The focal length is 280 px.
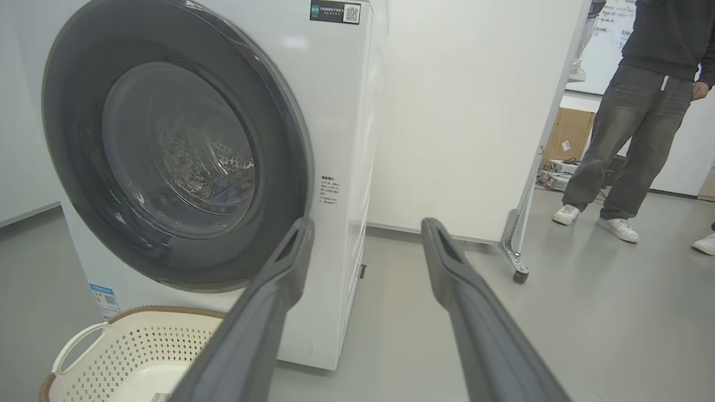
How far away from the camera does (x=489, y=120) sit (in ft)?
3.17

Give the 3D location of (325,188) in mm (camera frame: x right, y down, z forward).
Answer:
(-51, -53, 443)

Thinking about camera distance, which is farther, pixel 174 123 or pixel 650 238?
pixel 650 238

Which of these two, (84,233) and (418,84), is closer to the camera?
(84,233)

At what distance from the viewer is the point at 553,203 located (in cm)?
200.4

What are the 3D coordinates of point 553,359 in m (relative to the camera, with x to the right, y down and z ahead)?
(0.527, 0.372, 0.709)

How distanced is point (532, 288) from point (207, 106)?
1135mm

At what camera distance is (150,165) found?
1.571 ft

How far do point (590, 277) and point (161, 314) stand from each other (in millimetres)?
1473

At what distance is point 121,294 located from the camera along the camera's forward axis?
60.4cm

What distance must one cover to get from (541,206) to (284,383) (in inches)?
79.25

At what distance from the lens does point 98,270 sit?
0.58m

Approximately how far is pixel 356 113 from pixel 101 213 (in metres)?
0.47

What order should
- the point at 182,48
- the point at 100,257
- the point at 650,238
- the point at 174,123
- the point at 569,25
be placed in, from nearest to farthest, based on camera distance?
the point at 182,48 < the point at 174,123 < the point at 100,257 < the point at 569,25 < the point at 650,238

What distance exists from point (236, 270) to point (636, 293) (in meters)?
1.41

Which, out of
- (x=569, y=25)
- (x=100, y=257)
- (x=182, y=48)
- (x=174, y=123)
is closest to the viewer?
(x=182, y=48)

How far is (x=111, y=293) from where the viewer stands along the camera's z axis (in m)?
0.61

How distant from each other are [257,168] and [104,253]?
17.20 inches

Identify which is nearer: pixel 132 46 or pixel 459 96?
pixel 132 46

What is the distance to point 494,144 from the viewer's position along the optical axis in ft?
3.27

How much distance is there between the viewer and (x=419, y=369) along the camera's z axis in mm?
663

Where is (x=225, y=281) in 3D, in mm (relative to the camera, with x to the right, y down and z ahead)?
(-236, 109, 487)

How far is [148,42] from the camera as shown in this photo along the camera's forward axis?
0.35 metres
